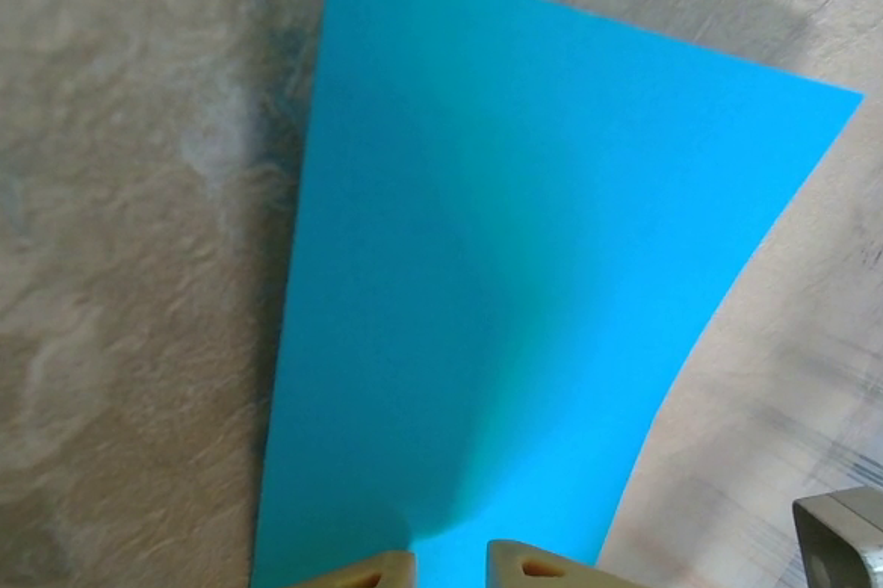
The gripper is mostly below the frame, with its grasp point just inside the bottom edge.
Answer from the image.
how far is the paper seen at (535,297) in front of gripper along the direction its pointing Answer: about 0.6 cm
Looking at the gripper, is the paper seen at (535,297) off to its left or its right? Answer: right
Up or down relative to the camera picture to get the arm pointing at the paper seen at (535,297)? Answer: up
